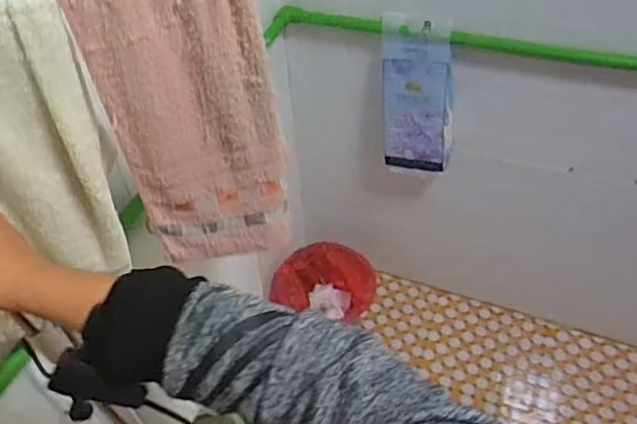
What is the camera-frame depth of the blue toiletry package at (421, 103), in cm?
127.6
